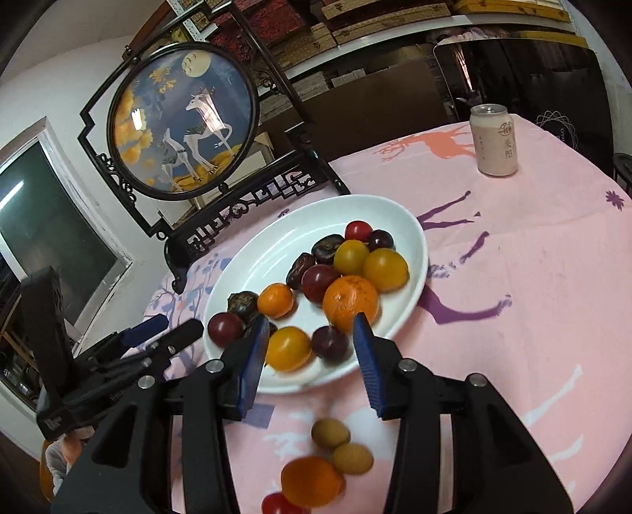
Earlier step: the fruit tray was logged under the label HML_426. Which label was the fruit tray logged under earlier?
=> HML_426
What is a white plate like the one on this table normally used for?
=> It is normally used for serving or holding food.
Could you tell me how far apart the pale drink can at pixel column 494, row 138 and the yellow fruit at pixel column 288, row 348 really are? Use inches. Roughly is fine. Tell me briefly.
=> About 13 in, straight-line.
For the surface at column 473, row 245 and the surface at column 435, row 229, whose distance to the camera is larger? Answer in a sentence.
=> The surface at column 435, row 229 is the more distant one.
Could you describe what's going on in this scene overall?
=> A table with a pink animal-patterned cloth holds a white plate of small round fruits, with a few more lying on the cloth. Behind the plate are a decorative round screen in a dark frame, a pale can and a glossy black panel. Black robot gripper fingers reach in from the bottom of the view.
what is distance of the yellow fruit at pixel column 288, row 348 to the camera
Use inches. Roughly is fine. Answer in a sentence.
=> The yellow fruit at pixel column 288, row 348 sits about 7 in away.
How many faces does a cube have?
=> A cube has six faces.
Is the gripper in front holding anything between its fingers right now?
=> No, its black fingers are open and don't appear to be gripping anything.
